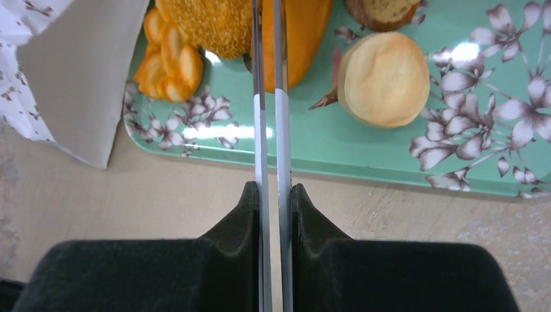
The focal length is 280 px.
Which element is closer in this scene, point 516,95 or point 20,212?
point 516,95

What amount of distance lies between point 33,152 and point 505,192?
0.540 m

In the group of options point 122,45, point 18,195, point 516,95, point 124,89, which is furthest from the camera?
point 18,195

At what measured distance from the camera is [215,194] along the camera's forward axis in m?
0.317

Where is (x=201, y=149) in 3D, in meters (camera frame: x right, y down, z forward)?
(-0.089, -0.011, 0.314)

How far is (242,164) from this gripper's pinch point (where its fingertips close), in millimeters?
163

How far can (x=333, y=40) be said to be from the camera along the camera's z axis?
0.920ft

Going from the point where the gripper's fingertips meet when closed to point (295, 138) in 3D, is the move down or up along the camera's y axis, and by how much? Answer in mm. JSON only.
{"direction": "up", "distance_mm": 38}

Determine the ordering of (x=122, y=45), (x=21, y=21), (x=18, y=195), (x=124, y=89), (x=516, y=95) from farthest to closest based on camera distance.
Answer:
(x=18, y=195) → (x=124, y=89) → (x=122, y=45) → (x=516, y=95) → (x=21, y=21)

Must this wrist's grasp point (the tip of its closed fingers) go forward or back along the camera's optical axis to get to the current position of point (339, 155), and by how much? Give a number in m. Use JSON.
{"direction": "forward", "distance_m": 0.134}

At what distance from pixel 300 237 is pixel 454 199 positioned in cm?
24.6

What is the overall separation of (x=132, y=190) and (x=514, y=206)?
0.405 metres

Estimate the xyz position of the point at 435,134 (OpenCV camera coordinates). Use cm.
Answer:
(14.6, -2.4, 26.4)

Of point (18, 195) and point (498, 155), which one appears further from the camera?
point (18, 195)

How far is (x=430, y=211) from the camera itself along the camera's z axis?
27.1 cm

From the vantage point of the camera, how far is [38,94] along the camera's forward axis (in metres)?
0.239

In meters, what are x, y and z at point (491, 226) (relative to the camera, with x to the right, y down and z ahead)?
(0.198, 0.063, 0.260)

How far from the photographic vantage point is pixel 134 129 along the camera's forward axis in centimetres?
32.0

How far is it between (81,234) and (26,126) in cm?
15.0

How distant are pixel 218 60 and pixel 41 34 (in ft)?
0.497

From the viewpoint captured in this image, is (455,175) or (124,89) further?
(124,89)

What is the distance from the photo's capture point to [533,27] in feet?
0.804

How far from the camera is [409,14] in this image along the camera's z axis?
0.250 m

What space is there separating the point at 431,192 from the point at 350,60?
0.497ft

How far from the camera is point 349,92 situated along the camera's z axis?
22.7cm

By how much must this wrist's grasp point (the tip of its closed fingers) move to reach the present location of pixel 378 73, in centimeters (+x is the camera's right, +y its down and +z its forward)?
(8.0, -8.5, 7.4)

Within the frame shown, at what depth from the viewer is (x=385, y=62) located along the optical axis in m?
0.222
